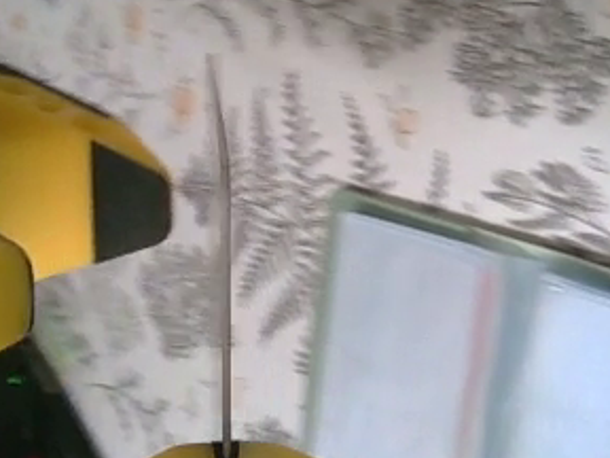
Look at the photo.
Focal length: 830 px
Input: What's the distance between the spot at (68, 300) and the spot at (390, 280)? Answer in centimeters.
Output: 24.6 cm.
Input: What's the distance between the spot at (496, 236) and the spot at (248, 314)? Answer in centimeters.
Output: 11.9 cm.
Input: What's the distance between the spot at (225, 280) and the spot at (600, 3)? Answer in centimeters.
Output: 17.5 cm.
